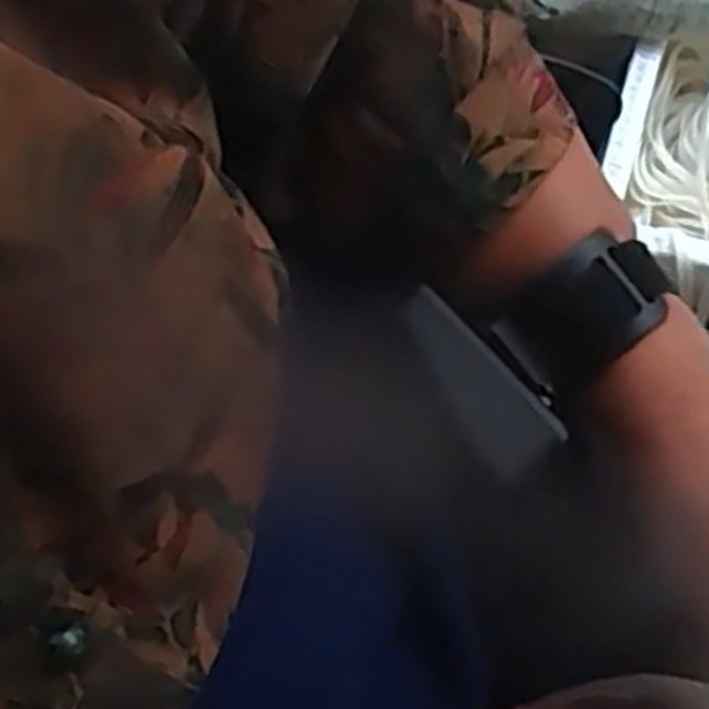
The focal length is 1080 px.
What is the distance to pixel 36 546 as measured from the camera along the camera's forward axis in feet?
0.82

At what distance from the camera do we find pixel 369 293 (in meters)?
0.36

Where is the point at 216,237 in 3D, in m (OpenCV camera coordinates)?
(-0.033, -0.029, 0.275)

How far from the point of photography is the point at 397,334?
357 millimetres

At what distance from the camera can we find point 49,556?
251 millimetres

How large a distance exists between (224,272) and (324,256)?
0.279 ft

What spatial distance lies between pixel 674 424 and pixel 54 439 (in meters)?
0.19

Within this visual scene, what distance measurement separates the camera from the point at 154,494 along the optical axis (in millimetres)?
257

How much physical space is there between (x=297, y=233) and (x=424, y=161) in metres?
0.05

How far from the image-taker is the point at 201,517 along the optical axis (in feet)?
0.89

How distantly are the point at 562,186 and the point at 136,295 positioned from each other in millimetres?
155

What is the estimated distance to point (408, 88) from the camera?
0.34 metres

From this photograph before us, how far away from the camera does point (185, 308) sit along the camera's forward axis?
0.26 m

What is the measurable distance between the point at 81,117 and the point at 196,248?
0.04 meters

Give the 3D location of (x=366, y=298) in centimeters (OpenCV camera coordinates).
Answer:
(0.5, -1.8, 35.8)

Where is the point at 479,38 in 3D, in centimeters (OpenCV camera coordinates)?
(4.1, -10.0, 34.3)

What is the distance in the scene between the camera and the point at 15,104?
218 millimetres
